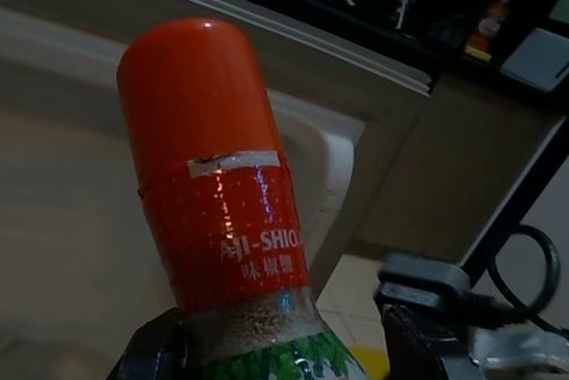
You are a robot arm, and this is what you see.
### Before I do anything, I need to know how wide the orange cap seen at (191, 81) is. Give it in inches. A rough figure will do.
1 inch

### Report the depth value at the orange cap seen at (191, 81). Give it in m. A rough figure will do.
0.09 meters

